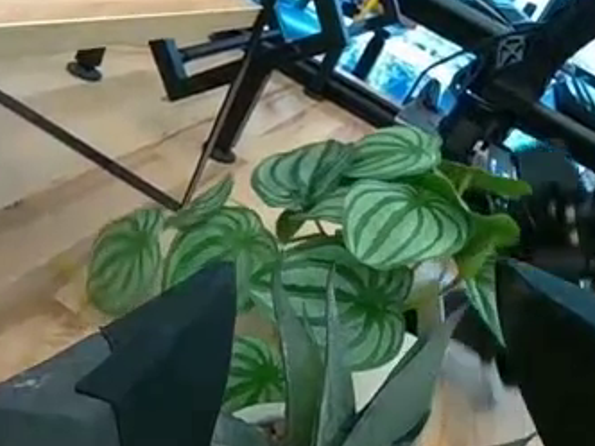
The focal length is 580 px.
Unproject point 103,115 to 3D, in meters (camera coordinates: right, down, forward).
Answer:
(-0.161, -0.089, 0.481)

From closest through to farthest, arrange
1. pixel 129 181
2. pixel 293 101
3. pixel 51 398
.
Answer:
pixel 51 398 → pixel 129 181 → pixel 293 101

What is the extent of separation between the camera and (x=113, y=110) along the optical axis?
0.496m

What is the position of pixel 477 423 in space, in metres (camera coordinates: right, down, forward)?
(0.111, 0.123, 0.359)

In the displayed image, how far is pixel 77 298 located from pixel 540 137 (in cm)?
92.5

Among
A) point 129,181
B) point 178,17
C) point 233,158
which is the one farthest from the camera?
point 233,158

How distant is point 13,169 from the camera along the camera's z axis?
37.8 centimetres

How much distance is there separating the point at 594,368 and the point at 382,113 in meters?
0.706

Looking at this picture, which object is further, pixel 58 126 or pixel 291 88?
pixel 291 88

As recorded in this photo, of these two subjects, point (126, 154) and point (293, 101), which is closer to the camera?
point (126, 154)

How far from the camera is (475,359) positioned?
1.356 feet

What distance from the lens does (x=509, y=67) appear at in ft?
2.116

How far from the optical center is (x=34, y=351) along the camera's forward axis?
0.276m

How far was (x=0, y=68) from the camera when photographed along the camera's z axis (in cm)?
47.5

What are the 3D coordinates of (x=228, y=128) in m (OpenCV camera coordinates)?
(-0.059, -0.082, 0.496)

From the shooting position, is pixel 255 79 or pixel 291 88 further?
pixel 291 88

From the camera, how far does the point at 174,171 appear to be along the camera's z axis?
18.07 inches

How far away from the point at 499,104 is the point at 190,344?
2.240 ft

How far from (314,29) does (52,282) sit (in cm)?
26.0

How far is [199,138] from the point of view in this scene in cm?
51.7

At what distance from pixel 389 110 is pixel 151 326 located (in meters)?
0.737

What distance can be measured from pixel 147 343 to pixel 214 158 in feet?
1.429

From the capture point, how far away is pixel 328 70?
2.530ft
